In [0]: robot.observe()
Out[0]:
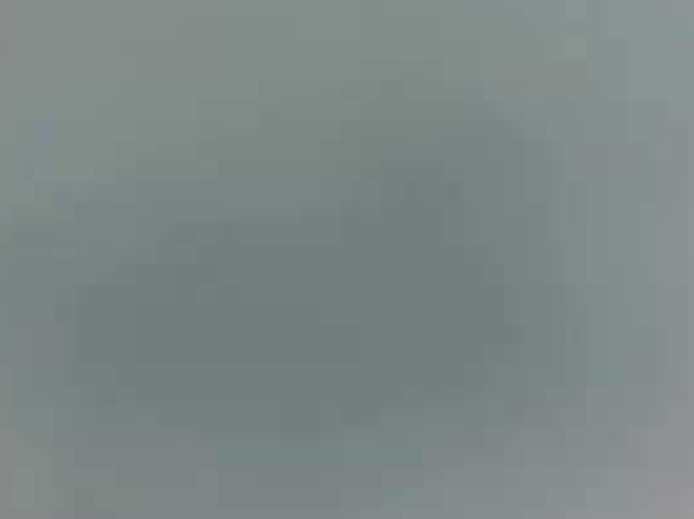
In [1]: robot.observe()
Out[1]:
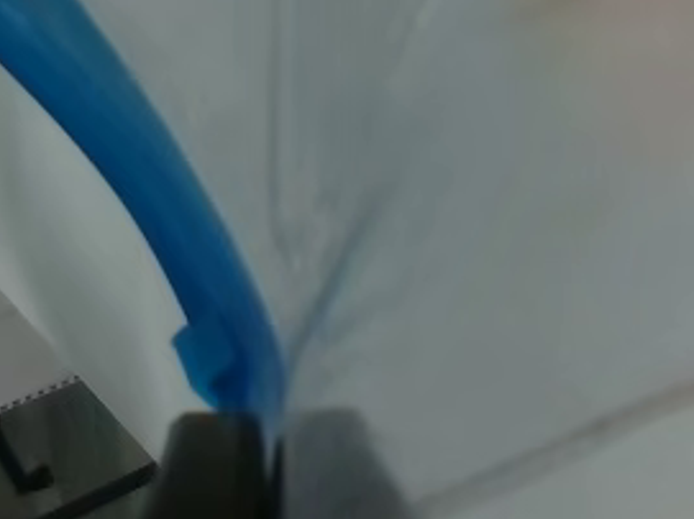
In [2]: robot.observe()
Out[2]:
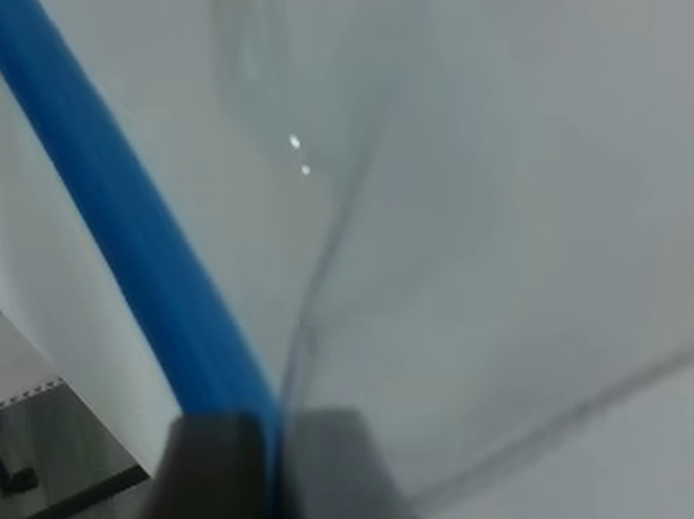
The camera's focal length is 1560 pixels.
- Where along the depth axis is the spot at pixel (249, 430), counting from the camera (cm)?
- The z-distance from the camera to the spot at pixel (249, 430) is 11 cm.
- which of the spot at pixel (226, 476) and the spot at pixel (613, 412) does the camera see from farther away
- Of the spot at pixel (226, 476) and the spot at pixel (613, 412), the one with the larger depth is the spot at pixel (613, 412).
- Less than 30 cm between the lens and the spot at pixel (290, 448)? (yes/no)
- Yes.
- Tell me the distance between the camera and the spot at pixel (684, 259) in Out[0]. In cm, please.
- Looking through the camera, the spot at pixel (684, 259) in Out[0] is about 48 cm away.
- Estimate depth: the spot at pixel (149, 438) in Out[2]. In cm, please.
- The camera depth at the spot at pixel (149, 438) in Out[2] is 56 cm.
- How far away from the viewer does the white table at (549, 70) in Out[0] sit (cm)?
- The range from the camera to the white table at (549, 70) in Out[0] is 51 cm.
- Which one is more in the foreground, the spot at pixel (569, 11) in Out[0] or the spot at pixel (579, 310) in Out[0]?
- The spot at pixel (569, 11) in Out[0] and the spot at pixel (579, 310) in Out[0] differ in depth, and the closer of them is the spot at pixel (579, 310) in Out[0].
